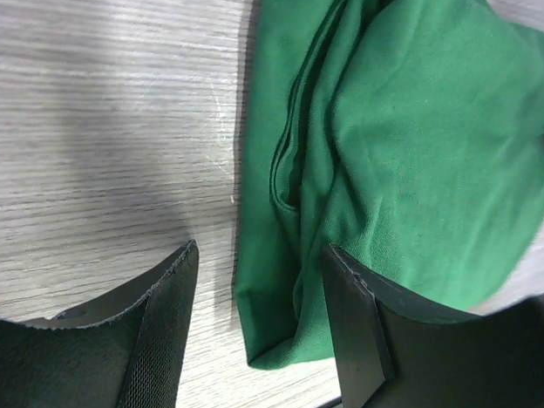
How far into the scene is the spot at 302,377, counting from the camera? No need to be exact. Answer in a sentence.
It's 23 cm away.
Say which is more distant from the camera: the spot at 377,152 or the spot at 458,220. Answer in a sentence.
That would be the spot at 458,220.
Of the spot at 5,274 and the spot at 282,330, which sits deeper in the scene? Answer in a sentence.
The spot at 282,330 sits farther back.
